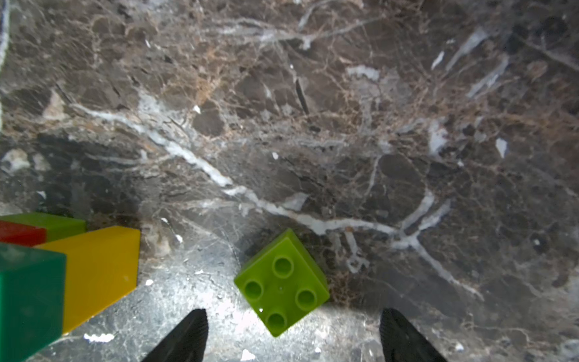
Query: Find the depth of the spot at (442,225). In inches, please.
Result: 4.4
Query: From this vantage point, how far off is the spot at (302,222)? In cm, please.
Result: 11.6
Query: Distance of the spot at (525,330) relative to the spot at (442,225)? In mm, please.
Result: 66
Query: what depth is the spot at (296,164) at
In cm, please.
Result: 11.5
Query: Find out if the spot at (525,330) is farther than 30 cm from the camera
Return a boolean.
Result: False
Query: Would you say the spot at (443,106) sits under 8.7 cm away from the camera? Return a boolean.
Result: False
